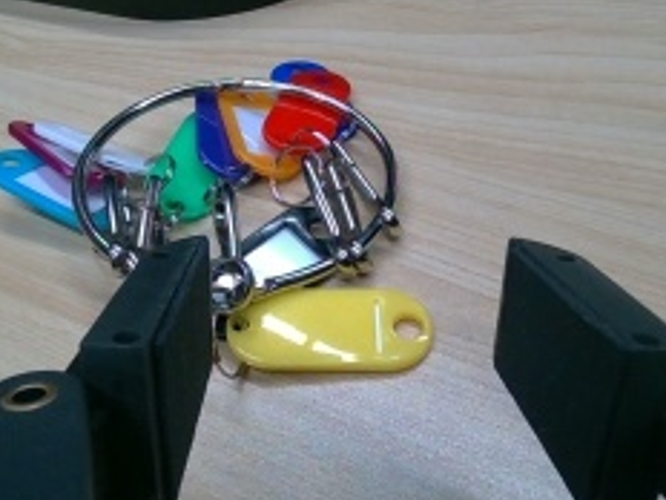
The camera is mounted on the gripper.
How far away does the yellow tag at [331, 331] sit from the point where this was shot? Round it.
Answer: 6 in
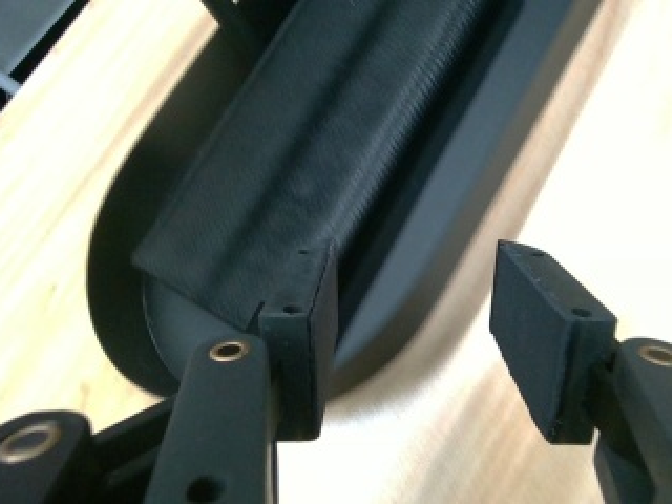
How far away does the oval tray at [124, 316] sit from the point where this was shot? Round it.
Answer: 8 in
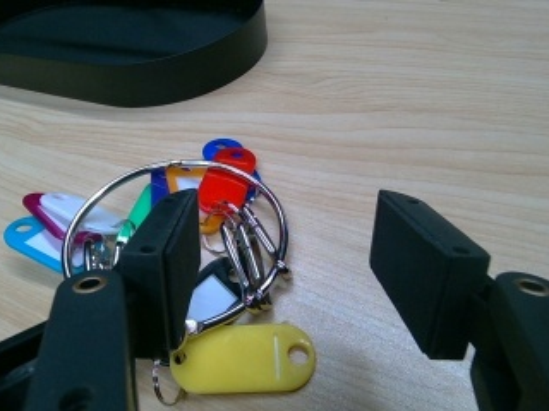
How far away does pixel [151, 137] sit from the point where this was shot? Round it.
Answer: 8 in
